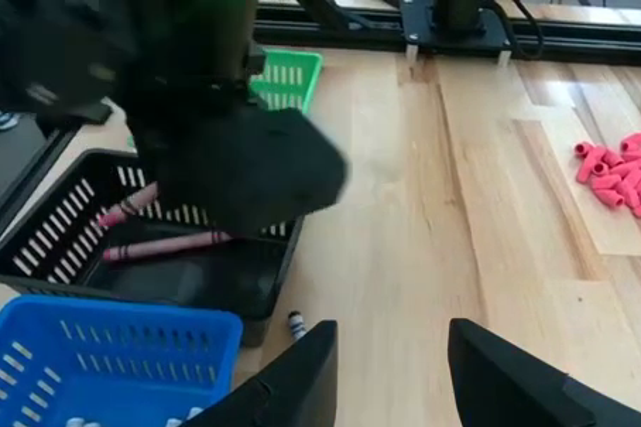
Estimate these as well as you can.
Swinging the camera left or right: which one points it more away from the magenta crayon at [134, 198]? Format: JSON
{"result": "right"}
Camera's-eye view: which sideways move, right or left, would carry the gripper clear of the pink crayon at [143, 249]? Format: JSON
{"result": "right"}
